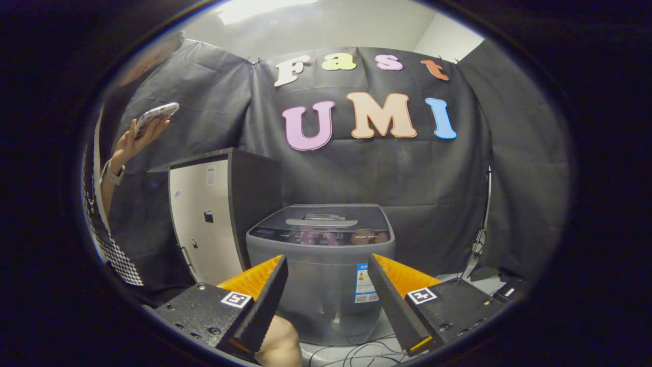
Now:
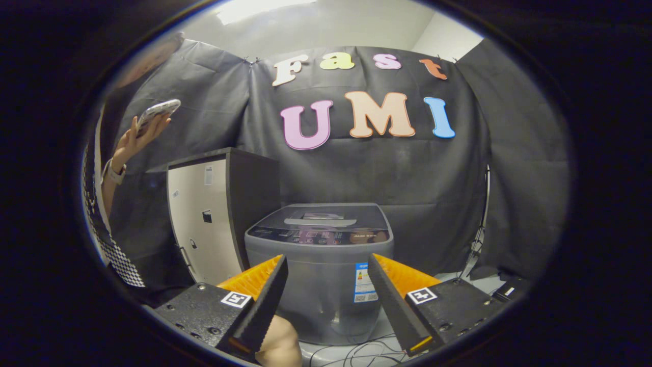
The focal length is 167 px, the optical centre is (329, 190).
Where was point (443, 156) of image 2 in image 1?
[444, 157]
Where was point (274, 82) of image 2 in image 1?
[276, 83]
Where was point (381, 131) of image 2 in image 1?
[382, 132]
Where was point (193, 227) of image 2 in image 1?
[195, 227]
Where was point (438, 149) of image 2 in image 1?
[439, 150]
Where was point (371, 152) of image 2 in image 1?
[372, 153]
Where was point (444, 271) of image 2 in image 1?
[445, 272]
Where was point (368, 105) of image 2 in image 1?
[370, 106]
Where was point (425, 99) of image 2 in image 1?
[426, 100]
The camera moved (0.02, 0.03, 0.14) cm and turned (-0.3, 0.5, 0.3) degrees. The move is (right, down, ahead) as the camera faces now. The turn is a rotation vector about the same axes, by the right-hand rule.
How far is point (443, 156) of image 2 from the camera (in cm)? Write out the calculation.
In image 1: (444, 157)
Lens distortion: too large to triangulate
Depth ≈ 69.8 cm
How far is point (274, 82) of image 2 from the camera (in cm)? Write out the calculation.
In image 1: (276, 83)
Lens distortion: too large to triangulate
Depth ≈ 78.6 cm
